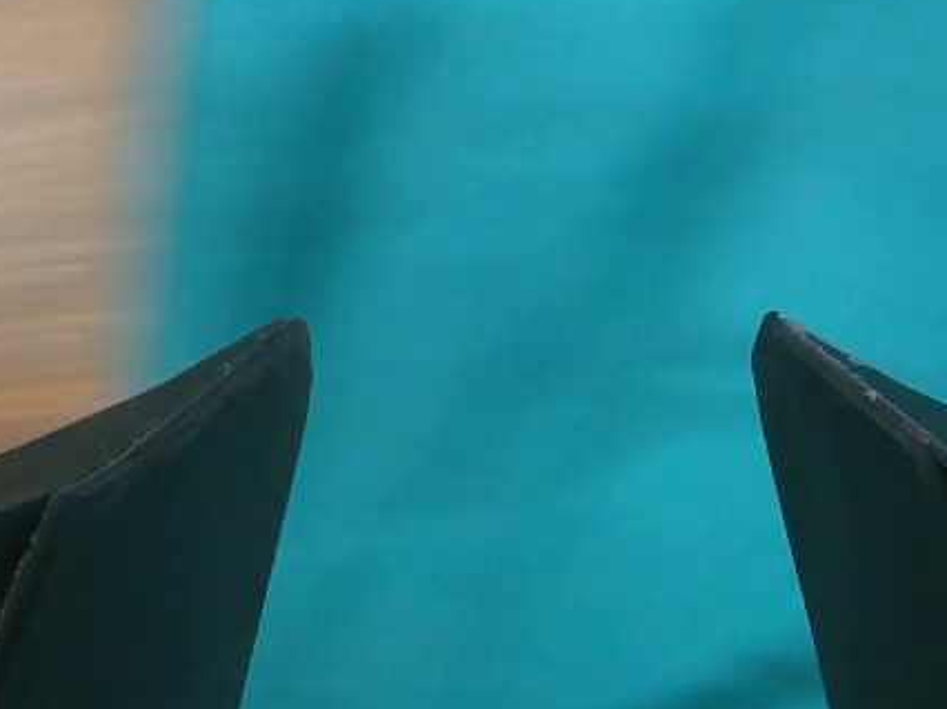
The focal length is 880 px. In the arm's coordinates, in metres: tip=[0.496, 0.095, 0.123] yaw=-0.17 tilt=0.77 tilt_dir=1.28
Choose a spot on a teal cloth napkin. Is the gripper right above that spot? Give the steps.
Teal cloth napkin: at (527, 138)
Going straight down, the gripper lands at: (491, 253)
Error right in the image ≈ 0.011 m
Error up in the image ≈ 0.032 m
Image right, in the arm's axes = (cos(yaw), sin(yaw)) = (cos(-0.17), sin(-0.17)) = (0.986, -0.169)
Image up, in the arm's axes = (-sin(yaw), cos(yaw)) = (0.169, 0.986)
Move = error right × image right + error up × image up = 0.011 × (0.986, -0.169) + 0.032 × (0.169, 0.986) = (0.016, 0.030) m
Target = tip + move = (0.496, 0.095) + (0.016, 0.030) = (0.512, 0.125) m
Length of the move = √(0.016² + 0.030²) = 0.034 m
Lined up (within 0.02 m)? 0.034 ≥ 0.02, so no
